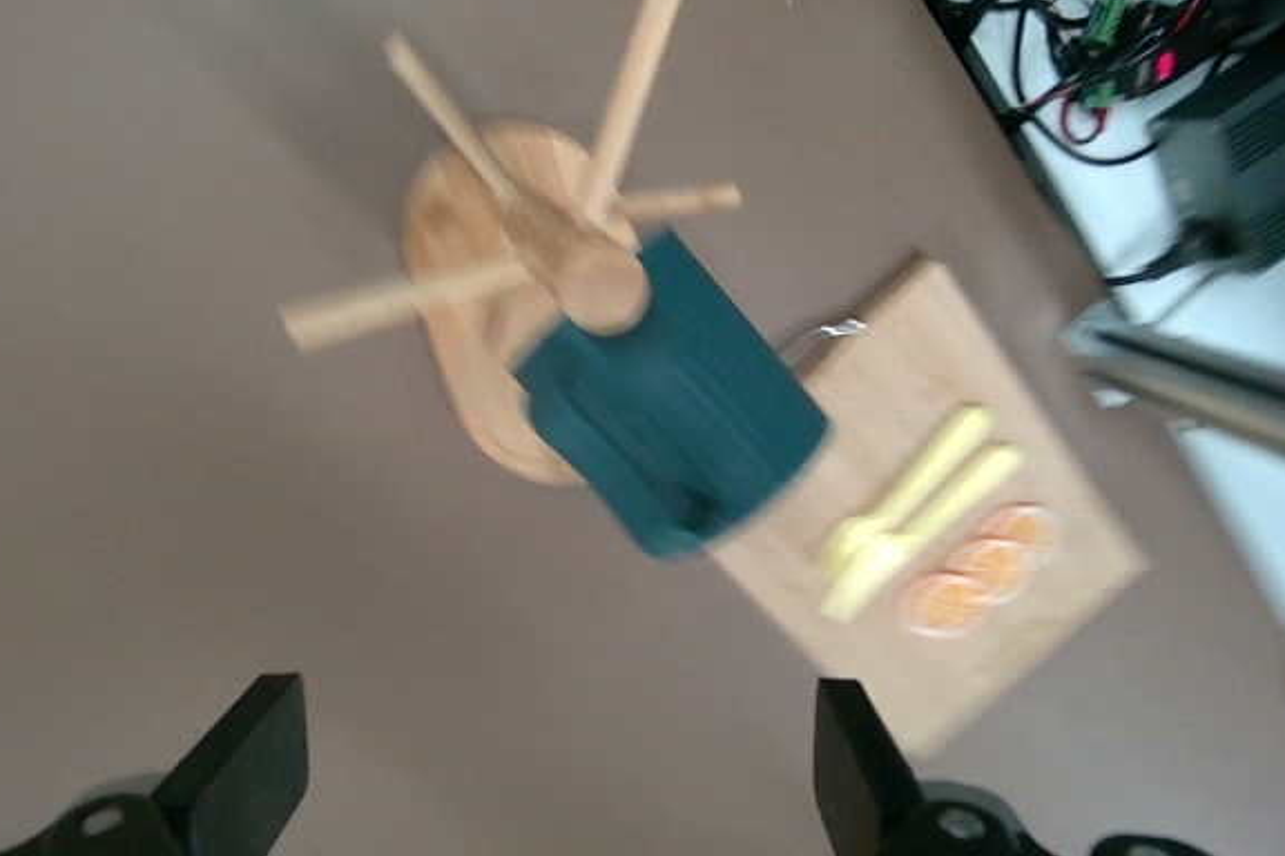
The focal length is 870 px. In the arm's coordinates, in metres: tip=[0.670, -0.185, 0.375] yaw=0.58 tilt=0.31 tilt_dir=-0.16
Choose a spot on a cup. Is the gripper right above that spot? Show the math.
Cup: pixel (672, 415)
Where the gripper would land: (451, 333)
Offset right in the image: about 0.055 m
Offset up in the image: about 0.024 m, ignoring height (the point only appears below the landing spot because of the viewpoint)
Image right, in the arm's axes = (cos(yaw), sin(yaw)) = (cos(0.58), sin(0.58)) = (0.836, 0.548)
Image up, in the arm's axes = (-sin(yaw), cos(yaw)) = (-0.548, 0.836)
Move = offset right * image right + offset up * image up = 0.055 * (0.836, 0.548) + 0.024 * (-0.548, 0.836) = (0.033, 0.050) m
Target = tip + move = (0.670, -0.185) + (0.033, 0.050) = (0.703, -0.135) m
Distance to move = sqrt(0.033^2 + 0.050^2) = 0.060 m
Lined up (within 0.02 m)? 0.060 >= 0.02, so no
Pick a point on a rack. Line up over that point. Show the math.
Rack: pixel (563, 246)
Where the gripper would land: (451, 333)
Offset right in the image: about 0.025 m
Offset up in the image: about 0.076 m
Image right, in the arm's axes = (cos(yaw), sin(yaw)) = (cos(0.58), sin(0.58)) = (0.836, 0.548)
Image up, in the arm's axes = (-sin(yaw), cos(yaw)) = (-0.548, 0.836)
Move = offset right * image right + offset up * image up = 0.025 * (0.836, 0.548) + 0.076 * (-0.548, 0.836) = (-0.021, 0.077) m
Target = tip + move = (0.670, -0.185) + (-0.021, 0.077) = (0.649, -0.108) m
Distance to move = sqrt((-0.021)^2 + 0.077^2) = 0.080 m
Already lined up (within 0.02 m)? 0.080 >= 0.02, so no
